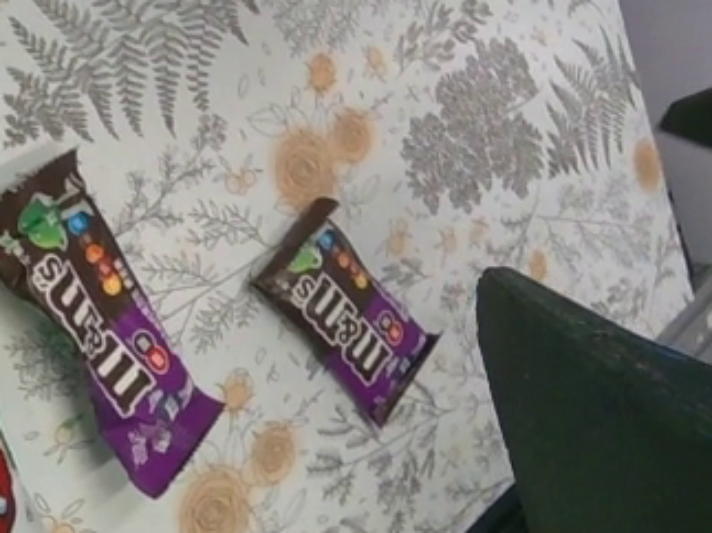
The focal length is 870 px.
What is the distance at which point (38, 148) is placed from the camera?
1.121 ft

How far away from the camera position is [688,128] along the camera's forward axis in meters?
0.343

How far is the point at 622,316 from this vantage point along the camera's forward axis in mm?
678

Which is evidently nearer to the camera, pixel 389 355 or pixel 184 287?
pixel 184 287

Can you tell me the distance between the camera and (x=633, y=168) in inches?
27.52

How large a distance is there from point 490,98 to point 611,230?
0.540 ft

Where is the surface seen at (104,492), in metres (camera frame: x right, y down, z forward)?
(-0.106, 0.095, 0.364)

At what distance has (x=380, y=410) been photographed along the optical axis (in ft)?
1.546

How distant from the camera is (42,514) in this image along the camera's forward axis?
0.344 meters

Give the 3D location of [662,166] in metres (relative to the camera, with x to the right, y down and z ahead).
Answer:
(0.245, -0.083, 0.734)

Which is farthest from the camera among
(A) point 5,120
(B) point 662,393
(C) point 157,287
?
(C) point 157,287

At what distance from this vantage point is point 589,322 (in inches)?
4.68

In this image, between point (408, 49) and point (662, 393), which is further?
point (408, 49)

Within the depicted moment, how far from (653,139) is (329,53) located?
400mm

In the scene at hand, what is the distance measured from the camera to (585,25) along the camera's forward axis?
0.656 meters

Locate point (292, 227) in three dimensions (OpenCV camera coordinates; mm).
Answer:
(-33, -20, 442)

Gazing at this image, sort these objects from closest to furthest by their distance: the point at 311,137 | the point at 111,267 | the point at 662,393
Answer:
the point at 662,393 < the point at 111,267 < the point at 311,137

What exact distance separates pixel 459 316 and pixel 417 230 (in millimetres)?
63

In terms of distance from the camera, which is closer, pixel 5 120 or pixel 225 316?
pixel 5 120

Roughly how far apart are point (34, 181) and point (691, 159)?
607mm

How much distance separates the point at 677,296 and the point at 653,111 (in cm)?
15.8

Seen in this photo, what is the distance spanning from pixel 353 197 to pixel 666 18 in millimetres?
397

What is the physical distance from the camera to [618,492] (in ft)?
0.341
